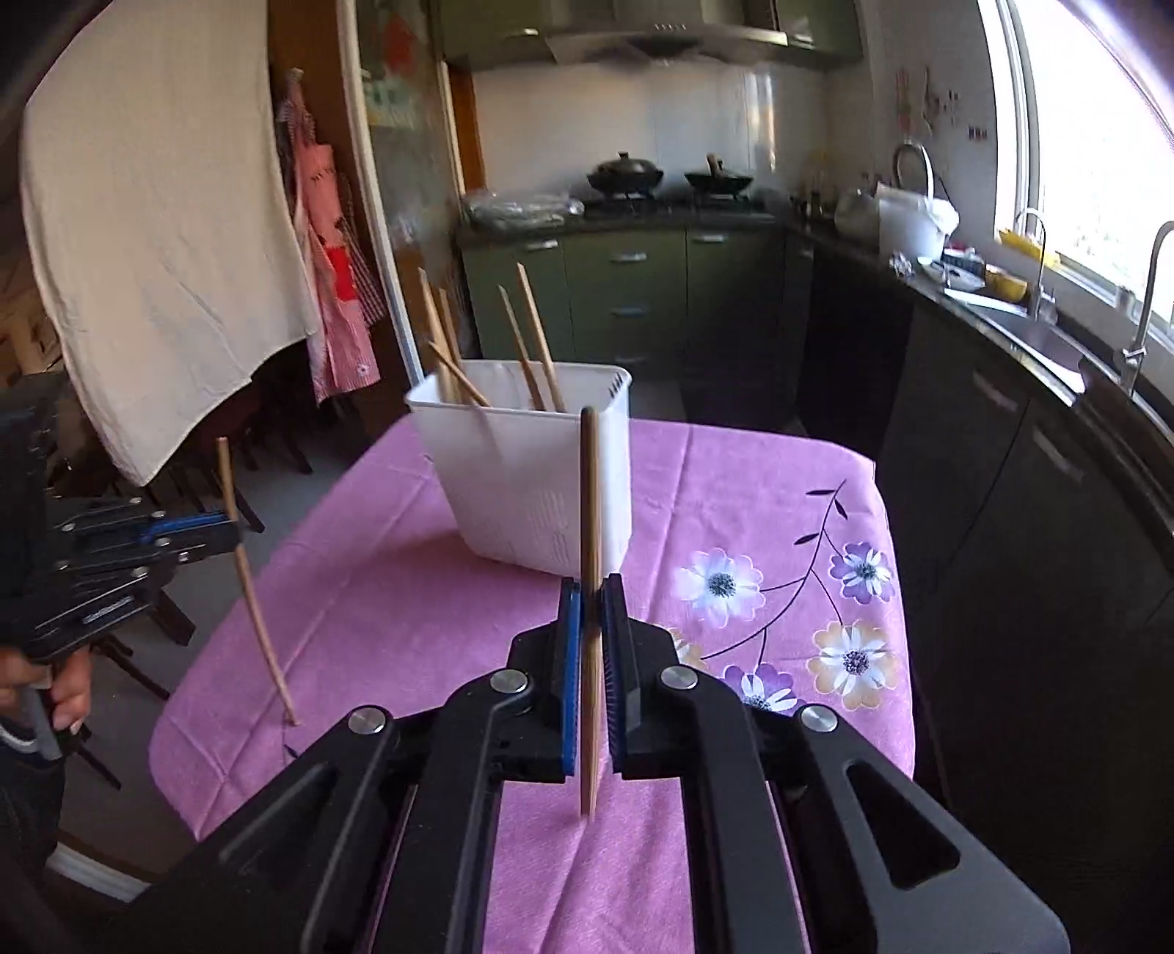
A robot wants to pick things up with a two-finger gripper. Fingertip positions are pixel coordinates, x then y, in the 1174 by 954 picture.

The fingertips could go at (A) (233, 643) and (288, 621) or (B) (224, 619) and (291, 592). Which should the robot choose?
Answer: B

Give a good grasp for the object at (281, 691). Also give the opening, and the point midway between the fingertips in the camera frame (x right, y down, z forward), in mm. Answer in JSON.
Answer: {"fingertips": [[217, 625], [291, 589]], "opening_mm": 63, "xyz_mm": [-201, 75, 213]}

